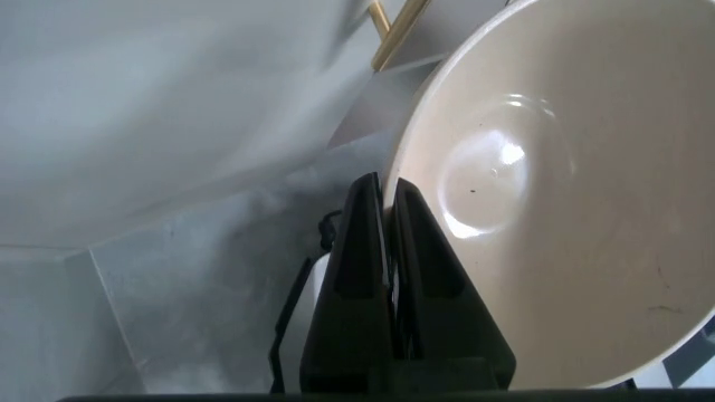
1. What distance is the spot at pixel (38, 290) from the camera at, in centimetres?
Roughly 48.2cm from the viewpoint.
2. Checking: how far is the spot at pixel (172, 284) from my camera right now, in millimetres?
Depth: 722mm.
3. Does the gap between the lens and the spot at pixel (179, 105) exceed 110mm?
yes
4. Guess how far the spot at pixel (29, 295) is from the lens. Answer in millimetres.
Roughly 459mm.
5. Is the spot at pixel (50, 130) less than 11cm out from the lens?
no
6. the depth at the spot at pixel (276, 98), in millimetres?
Roughly 332mm.
